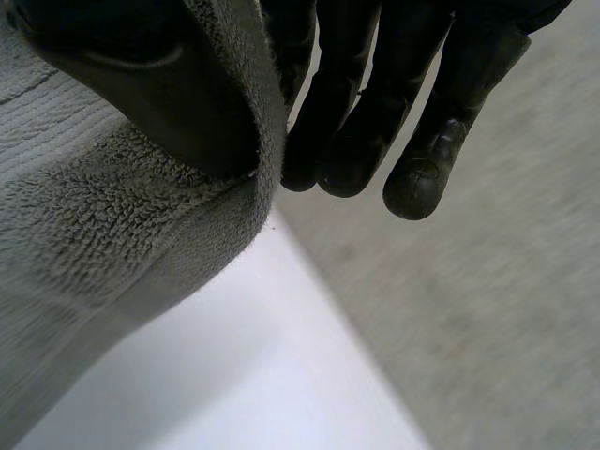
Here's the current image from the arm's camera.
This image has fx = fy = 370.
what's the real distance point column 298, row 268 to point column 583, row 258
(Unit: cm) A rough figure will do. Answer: 40 cm
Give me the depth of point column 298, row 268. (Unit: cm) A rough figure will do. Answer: 62 cm
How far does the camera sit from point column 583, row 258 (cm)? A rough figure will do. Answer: 48 cm
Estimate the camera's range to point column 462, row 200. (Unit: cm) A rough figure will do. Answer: 55 cm
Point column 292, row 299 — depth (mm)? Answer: 551 mm
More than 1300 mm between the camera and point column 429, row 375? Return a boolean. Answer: false
